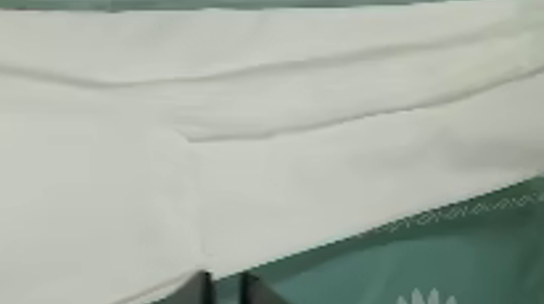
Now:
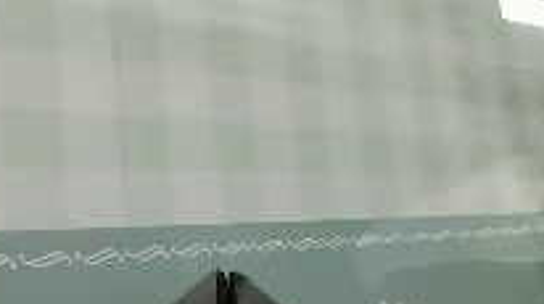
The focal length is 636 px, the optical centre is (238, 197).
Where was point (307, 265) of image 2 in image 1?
[333, 260]
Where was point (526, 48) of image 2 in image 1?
out of view
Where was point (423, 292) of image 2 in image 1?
[459, 273]
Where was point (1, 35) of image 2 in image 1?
out of view
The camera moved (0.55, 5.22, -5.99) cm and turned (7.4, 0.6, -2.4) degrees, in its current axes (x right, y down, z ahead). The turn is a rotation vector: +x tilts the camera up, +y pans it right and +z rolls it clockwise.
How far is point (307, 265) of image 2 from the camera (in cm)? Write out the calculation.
Same point in image 1: (333, 260)
Lens distortion: small
Without the rotation = (333, 260) rotated by (-7.4, -0.6, 2.4) degrees = (324, 348)
Disparity in y = 348 − 265 = 83 px
Pixels from centre = 348 − 197 = 151 px
Depth = (focal length × move down − pixels from centre × move ahead) ÷ disparity = (636 × 5.22 − 151 × (-5.99)) ÷ 83 = (3319.92 − (-904.49)) ÷ 83 = 4224.41 ÷ 83 = 50.9 cm
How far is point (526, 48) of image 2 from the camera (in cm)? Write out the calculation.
Same point in image 1: out of view, so can't triangulate
Depth by eye ≈ 75.0 cm
